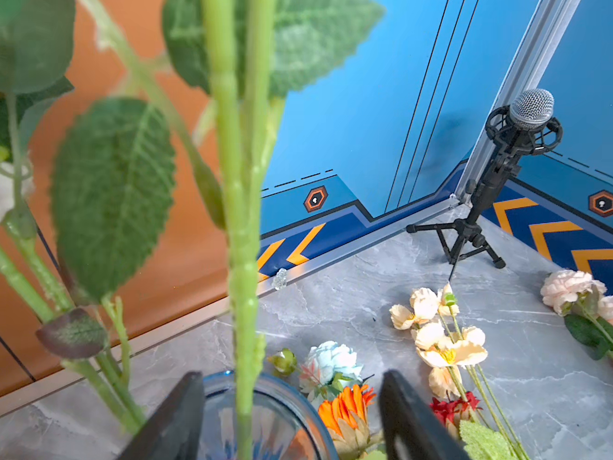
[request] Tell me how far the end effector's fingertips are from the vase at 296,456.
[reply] 9.3 cm
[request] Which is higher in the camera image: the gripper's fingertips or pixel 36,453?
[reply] the gripper's fingertips
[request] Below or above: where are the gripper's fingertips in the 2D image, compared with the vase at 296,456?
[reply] above
